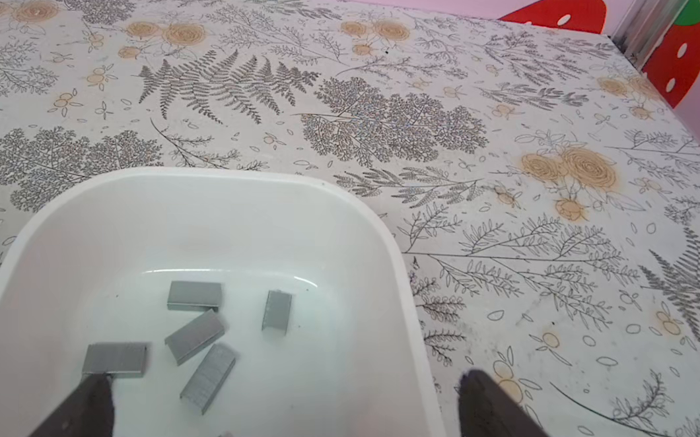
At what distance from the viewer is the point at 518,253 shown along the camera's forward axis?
309 mm

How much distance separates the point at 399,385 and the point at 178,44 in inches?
13.23

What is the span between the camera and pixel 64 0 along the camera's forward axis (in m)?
0.39

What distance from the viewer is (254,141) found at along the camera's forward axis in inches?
12.68

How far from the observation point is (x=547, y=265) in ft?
1.01

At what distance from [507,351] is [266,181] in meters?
0.16

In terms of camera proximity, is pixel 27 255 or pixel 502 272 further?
pixel 502 272

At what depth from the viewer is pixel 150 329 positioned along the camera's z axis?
0.22 meters

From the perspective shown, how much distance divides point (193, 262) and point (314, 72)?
0.21 metres

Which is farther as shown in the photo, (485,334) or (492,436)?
(485,334)

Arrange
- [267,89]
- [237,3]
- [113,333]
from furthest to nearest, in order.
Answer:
[237,3] > [267,89] > [113,333]

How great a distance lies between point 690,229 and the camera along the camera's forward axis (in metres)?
0.36

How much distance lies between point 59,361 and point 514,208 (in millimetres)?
290

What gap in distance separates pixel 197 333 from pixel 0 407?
0.278ft

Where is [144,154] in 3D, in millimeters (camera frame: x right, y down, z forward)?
(-146, -42, 293)

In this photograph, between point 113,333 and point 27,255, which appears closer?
point 27,255

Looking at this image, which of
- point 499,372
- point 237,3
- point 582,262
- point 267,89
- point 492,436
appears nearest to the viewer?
point 492,436

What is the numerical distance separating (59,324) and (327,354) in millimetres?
128

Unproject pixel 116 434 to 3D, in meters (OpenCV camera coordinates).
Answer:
(-0.102, 0.086, 0.195)

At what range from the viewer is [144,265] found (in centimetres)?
23.3

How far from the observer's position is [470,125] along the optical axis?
0.39m

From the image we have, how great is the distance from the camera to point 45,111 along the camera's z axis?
297 millimetres

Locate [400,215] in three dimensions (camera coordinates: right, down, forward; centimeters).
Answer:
(3.1, -0.4, 30.8)
